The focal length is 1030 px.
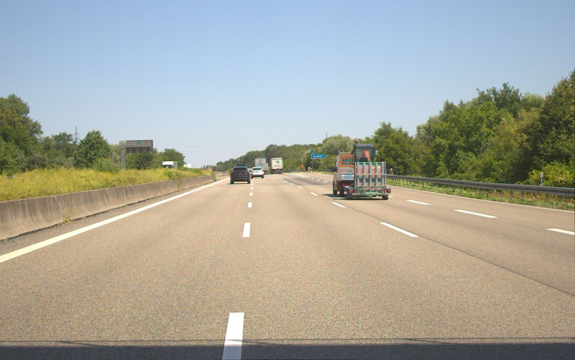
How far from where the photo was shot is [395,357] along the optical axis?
8.42 metres

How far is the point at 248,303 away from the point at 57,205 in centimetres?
1554

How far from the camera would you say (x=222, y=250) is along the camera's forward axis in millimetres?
19087

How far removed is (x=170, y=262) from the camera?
16.8 meters

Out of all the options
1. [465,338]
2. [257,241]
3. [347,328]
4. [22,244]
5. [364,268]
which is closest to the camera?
[465,338]

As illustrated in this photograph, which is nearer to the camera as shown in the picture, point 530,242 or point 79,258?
point 79,258

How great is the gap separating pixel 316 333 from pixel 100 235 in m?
14.2

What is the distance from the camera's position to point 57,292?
12.5m

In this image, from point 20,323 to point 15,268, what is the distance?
214 inches

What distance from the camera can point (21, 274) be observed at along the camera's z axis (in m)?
14.5

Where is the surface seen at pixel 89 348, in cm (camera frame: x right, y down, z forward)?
(-167, 146, 877)

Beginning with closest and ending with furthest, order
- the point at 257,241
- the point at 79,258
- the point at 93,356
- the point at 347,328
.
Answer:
1. the point at 93,356
2. the point at 347,328
3. the point at 79,258
4. the point at 257,241

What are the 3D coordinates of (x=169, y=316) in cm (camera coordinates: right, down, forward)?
(-120, 143, 1053)

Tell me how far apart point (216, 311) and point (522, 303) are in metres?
3.53

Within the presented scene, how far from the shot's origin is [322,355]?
8.41 m

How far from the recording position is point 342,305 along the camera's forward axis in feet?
37.6

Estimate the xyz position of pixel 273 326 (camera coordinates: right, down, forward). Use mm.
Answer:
(-118, 1447, 9965)

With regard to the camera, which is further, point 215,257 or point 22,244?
point 22,244

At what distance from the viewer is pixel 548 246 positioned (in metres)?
20.0

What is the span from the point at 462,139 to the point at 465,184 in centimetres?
1564

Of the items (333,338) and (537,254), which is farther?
(537,254)

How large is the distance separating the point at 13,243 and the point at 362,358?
13.5m

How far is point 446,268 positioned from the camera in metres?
15.8
